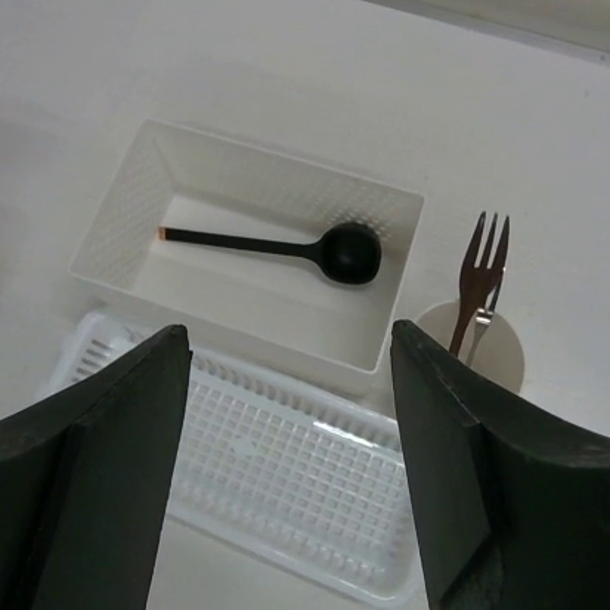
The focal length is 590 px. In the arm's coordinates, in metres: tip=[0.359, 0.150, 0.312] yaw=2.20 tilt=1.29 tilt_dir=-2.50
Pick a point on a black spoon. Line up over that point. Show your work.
Black spoon: at (347, 254)
Where the gripper would land: (313, 449)
Error right in the image: about 0.026 m
Error up in the image: about 0.133 m
Image right, in the arm's axes = (cos(yaw), sin(yaw)) = (cos(2.20), sin(2.20)) = (-0.589, 0.808)
Image up, in the arm's axes = (-sin(yaw), cos(yaw)) = (-0.808, -0.589)
Move = error right * image right + error up * image up = 0.026 * (-0.589, 0.808) + 0.133 * (-0.808, -0.589) = (-0.123, -0.057) m
Target = tip + move = (0.359, 0.150) + (-0.123, -0.057) = (0.236, 0.093) m
Distance to move = sqrt((-0.123)^2 + (-0.057)^2) = 0.136 m
Lined up before moving (within 0.02 m)? 0.136 >= 0.02, so no
